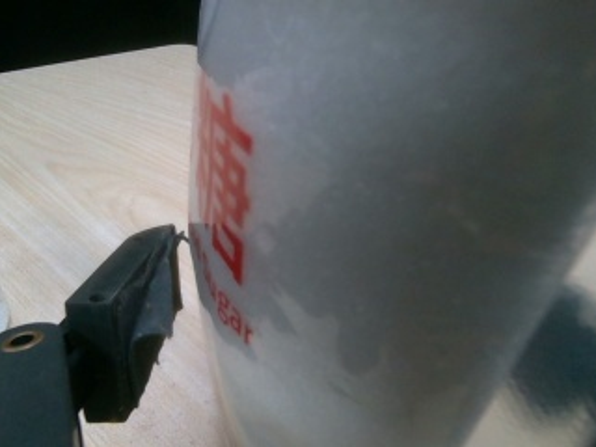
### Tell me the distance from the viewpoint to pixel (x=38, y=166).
28.1 centimetres.

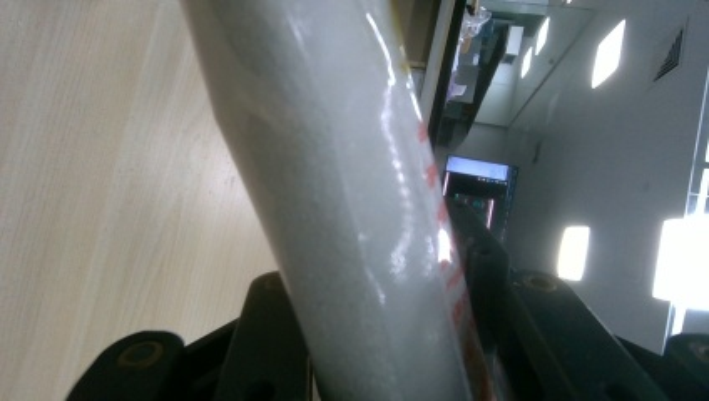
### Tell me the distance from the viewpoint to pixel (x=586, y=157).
331.1 centimetres.

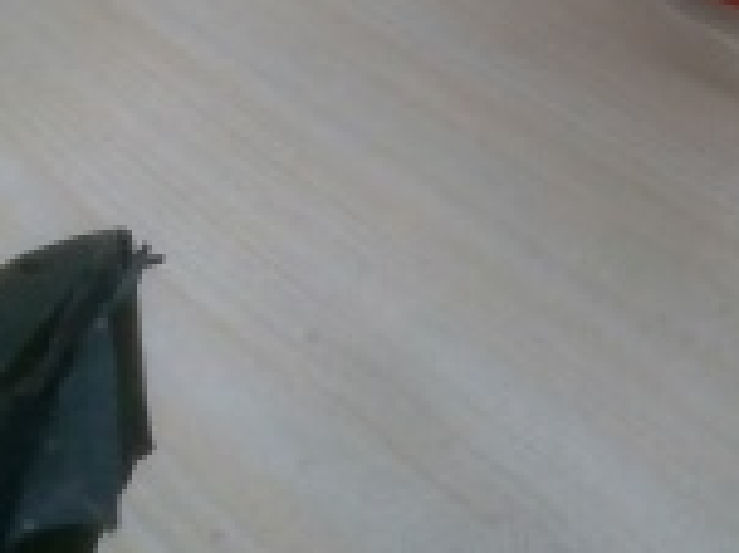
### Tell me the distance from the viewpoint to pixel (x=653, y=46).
19.2 centimetres.

